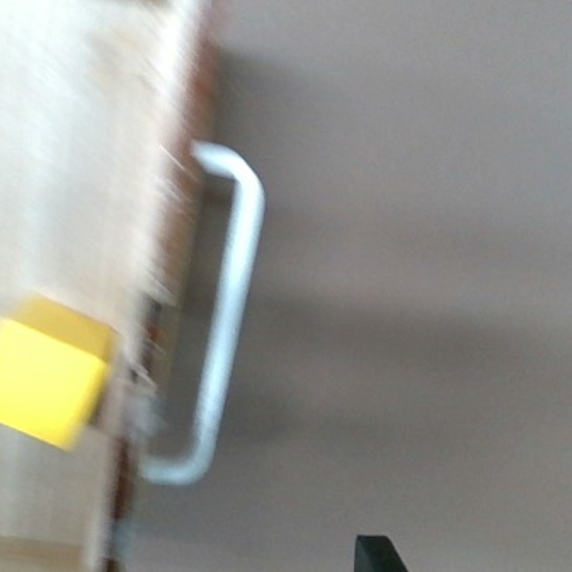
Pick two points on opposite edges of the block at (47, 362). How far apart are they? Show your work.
Actual span ≈ 6.7 cm
Opposite edges: (17, 431), (71, 308)
Span in pixels = √((71 − 17)² + (431 − 308)²) = 134 px
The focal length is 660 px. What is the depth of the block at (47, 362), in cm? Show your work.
Distance = focal length × actual span / span in pixels = 660 × 6.7 / 134 = 33.0 cm
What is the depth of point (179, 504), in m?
0.505
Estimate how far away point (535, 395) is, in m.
0.477
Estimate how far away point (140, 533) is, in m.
0.512
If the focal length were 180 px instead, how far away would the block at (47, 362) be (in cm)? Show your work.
Distance = focal length × actual span / span in pixels = 180 × 6.7 / 134 = 9.0 cm
